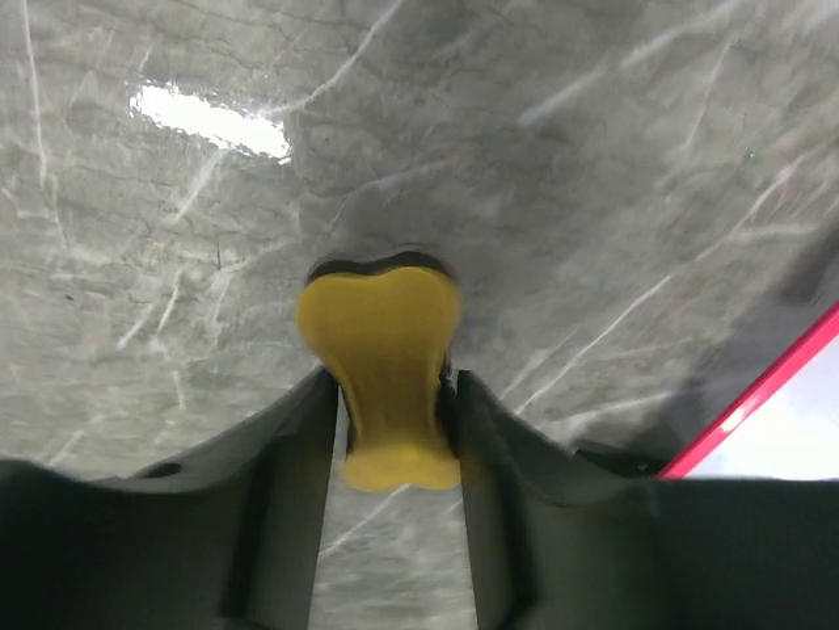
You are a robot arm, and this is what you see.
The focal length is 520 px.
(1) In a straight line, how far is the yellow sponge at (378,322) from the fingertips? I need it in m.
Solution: 0.022
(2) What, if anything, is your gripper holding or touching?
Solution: A yellow, bone-shaped object is between my gripper's fingers, and they seem to be touching it.
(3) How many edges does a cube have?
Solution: A cube has twelve edges.
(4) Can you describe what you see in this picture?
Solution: A yellow, bone-shaped object is between two dark gripper fingers over a grey marble-patterned surface, with part of a white object with a red edge at the right.
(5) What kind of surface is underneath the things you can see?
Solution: They are above a grey surface with white, marble-like veins.
